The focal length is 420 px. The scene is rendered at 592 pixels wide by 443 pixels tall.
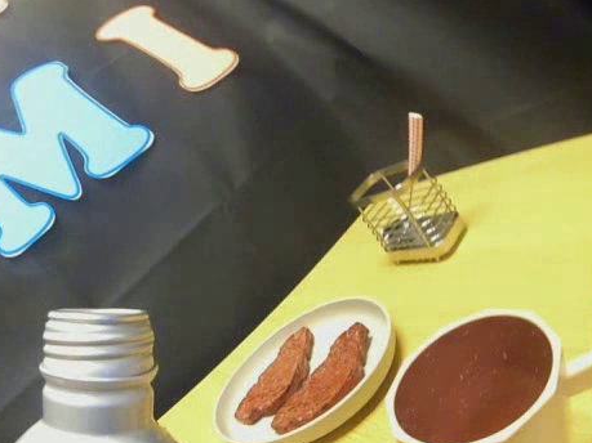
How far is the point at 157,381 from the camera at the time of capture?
0.566 meters

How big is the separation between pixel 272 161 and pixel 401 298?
0.406 meters

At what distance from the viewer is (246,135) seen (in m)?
0.775

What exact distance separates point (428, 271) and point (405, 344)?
12.8cm

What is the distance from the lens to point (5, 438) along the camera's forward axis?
0.424 m

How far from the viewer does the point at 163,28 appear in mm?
787

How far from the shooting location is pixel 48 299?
520mm

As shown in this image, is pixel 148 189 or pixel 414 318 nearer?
pixel 414 318

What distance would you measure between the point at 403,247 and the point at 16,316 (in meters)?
0.543

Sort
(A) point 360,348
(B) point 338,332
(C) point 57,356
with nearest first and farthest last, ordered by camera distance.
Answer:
(C) point 57,356 → (A) point 360,348 → (B) point 338,332

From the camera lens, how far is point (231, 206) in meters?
0.711

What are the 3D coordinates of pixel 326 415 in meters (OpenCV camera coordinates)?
(0.035, 0.165, 0.301)

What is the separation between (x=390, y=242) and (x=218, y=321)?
304 millimetres

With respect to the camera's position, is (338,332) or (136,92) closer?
(338,332)

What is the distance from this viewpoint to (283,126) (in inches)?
32.49

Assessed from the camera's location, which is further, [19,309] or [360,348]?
[19,309]

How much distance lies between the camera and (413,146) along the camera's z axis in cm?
49.4

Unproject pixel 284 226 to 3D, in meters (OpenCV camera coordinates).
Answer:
(-0.021, 0.009, 0.752)

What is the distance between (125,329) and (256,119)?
758mm

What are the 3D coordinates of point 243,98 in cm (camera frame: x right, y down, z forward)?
(-7.8, -27.5, 80.4)

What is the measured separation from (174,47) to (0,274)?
2.000ft

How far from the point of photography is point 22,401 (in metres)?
0.456

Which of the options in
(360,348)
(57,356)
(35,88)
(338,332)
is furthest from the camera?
(35,88)
